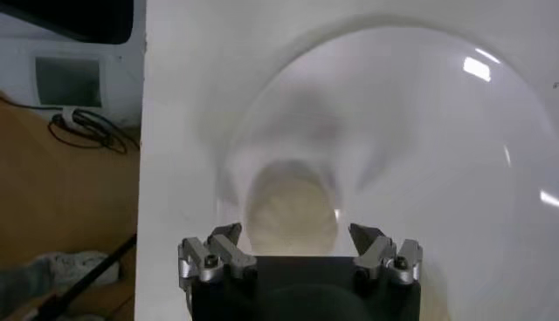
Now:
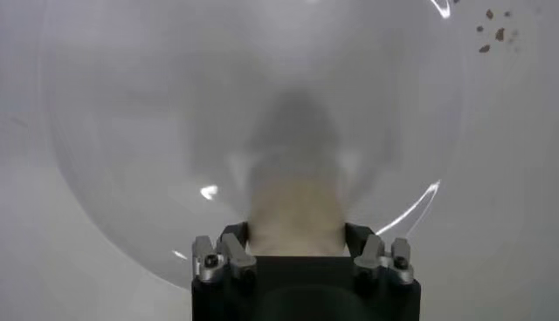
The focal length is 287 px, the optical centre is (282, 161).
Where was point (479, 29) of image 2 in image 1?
out of view
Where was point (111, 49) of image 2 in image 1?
[269, 164]
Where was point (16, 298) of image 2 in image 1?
out of view
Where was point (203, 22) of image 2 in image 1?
[341, 142]
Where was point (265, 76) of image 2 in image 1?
[388, 187]
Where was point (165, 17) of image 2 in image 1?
[312, 139]
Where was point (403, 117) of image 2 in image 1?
[507, 226]
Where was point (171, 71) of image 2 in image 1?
[312, 181]
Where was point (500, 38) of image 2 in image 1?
out of view
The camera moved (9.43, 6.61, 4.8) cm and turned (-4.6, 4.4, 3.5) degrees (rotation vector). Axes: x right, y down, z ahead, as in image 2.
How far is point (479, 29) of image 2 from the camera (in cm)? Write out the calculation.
In image 1: out of view, so can't triangulate
Depth ≈ 25.2 cm
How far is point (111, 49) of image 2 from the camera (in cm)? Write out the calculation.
In image 1: (269, 164)
Lens distortion: small
Without the rotation = (269, 164) rotated by (4.6, -4.4, -3.5) degrees = (246, 142)
Parallax in x = 246 - 111 = 135 px
Pixels from centre = 246 - 282 = -36 px
Depth = (focal length * move right - pixels from centre * move ahead) / parallax = (287 * 9.43 - (-36) * 4.8) / 135 = (2706.41 - (-172.8)) / 135 = 2879.21 / 135 = 21.3 cm
